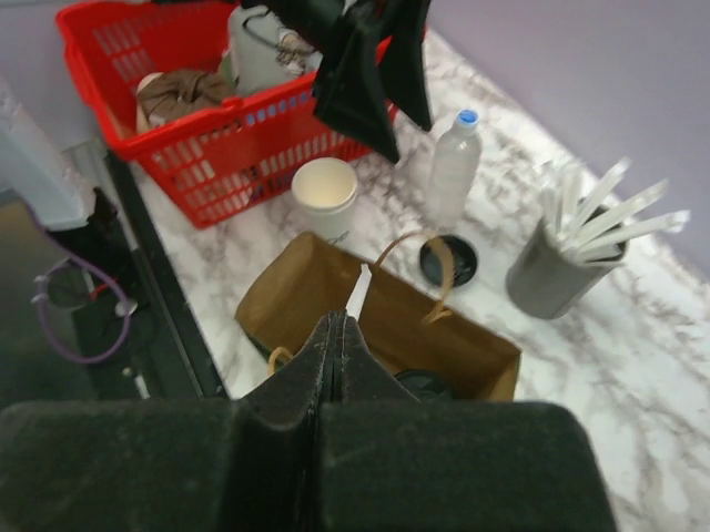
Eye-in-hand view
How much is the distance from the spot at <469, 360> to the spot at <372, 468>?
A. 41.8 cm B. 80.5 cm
A
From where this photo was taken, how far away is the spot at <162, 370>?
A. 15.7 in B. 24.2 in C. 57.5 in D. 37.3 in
B
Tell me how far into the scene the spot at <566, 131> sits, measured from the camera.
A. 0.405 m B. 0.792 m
B
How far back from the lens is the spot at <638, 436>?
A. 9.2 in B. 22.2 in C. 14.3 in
B
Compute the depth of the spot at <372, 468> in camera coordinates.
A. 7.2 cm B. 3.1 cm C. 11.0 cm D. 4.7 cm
B
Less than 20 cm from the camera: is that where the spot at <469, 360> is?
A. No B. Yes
A
